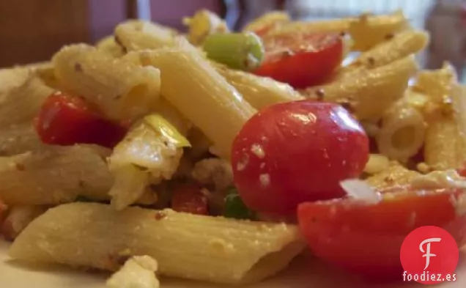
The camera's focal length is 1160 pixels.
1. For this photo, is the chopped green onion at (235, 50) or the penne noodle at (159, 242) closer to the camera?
the penne noodle
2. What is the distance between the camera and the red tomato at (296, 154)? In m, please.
about 0.19 metres
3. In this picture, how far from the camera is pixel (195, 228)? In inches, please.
about 8 inches
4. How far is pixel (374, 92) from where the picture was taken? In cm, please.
about 24 centimetres
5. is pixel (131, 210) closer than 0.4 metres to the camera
yes
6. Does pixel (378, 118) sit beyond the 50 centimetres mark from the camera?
no
